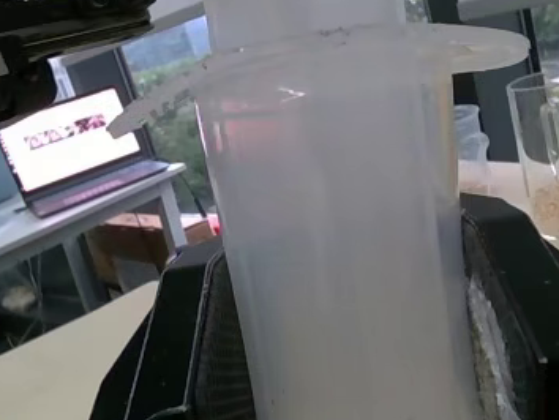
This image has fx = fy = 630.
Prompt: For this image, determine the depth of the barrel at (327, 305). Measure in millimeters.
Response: 78 millimeters

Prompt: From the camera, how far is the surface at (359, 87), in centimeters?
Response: 7.2 centimeters

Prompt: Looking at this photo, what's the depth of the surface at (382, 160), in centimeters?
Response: 7.4 centimeters

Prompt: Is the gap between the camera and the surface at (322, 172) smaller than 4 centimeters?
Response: No

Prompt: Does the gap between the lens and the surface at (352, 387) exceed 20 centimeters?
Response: No

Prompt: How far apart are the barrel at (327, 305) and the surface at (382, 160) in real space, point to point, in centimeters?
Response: 1.9 centimeters

